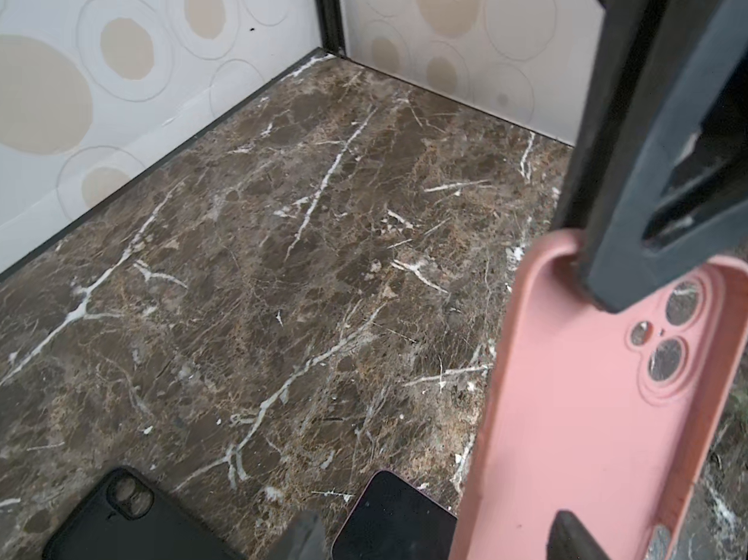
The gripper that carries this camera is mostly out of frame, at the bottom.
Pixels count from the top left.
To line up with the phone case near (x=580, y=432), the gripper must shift right.
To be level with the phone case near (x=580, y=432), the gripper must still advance 3.0 centimeters.
